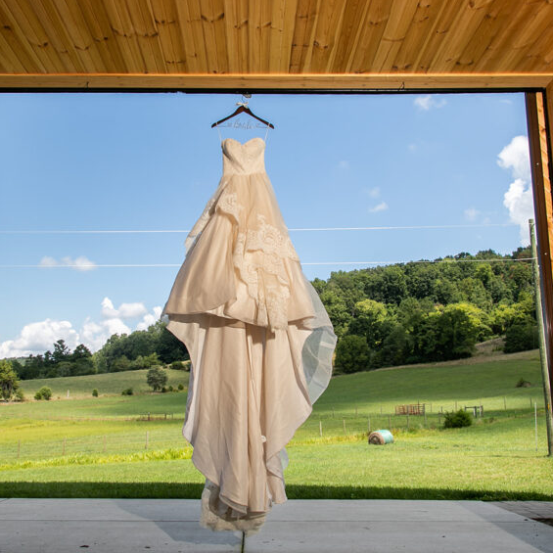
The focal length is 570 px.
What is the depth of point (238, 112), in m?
2.859
